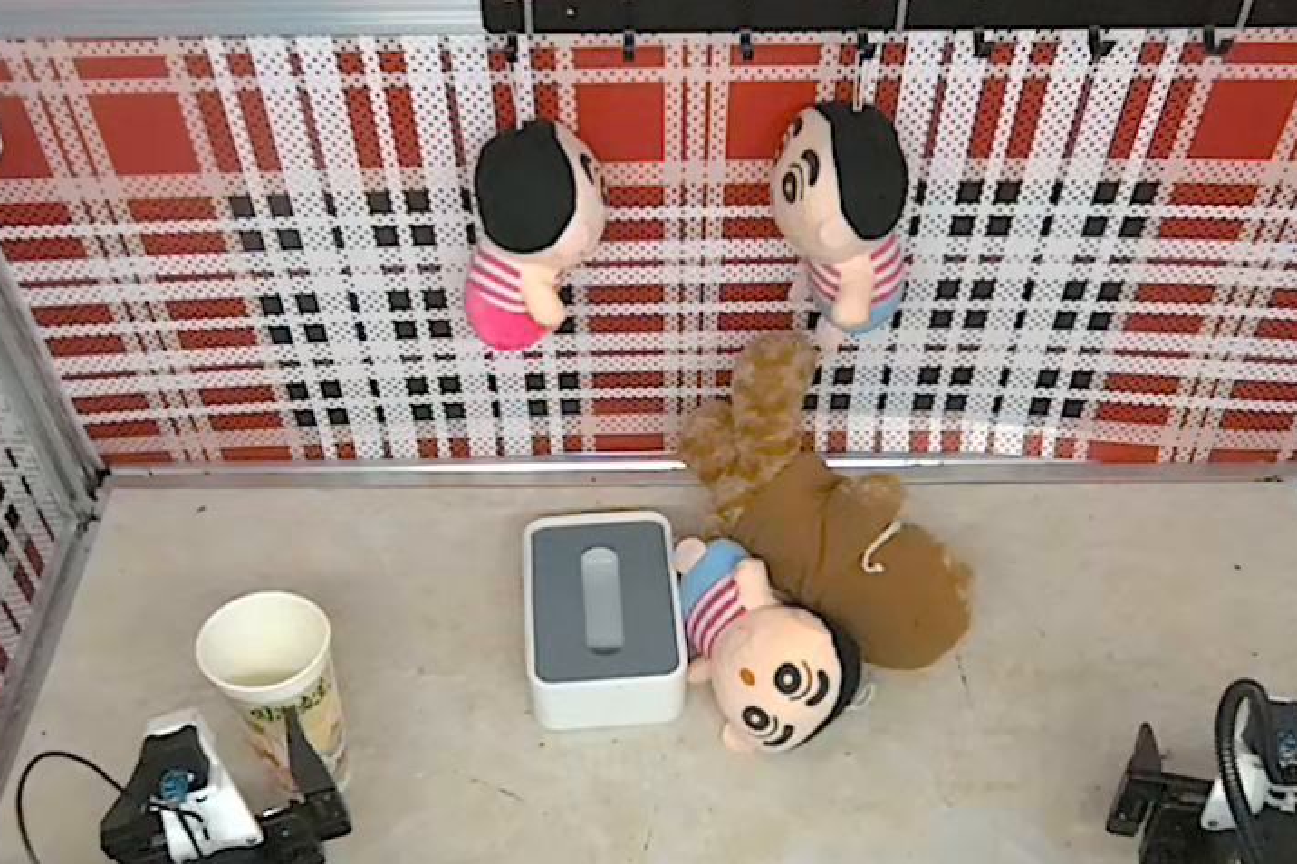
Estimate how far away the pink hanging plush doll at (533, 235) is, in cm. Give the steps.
Endpoints: (533, 120), (533, 350)
True size ≈ 16.7 cm
Size in pixels = 350 - 120 = 230 px
Focal length ≈ 1330 px
Depth = focal length · true size / size in pixels = 1330 · 16.7 / 230 = 96.6 cm
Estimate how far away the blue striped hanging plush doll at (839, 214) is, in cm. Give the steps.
Endpoints: (839, 100), (839, 328)
True size ≈ 16.1 cm
Size in pixels = 328 - 100 = 228 px
Depth = focal length · true size / size in pixels = 1330 · 16.1 / 228 = 93.9 cm
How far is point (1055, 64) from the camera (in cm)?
98.2
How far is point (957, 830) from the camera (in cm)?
102.0
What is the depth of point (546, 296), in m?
1.00
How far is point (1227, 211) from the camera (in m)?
1.08
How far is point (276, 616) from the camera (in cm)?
92.3
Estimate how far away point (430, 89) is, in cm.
98.5
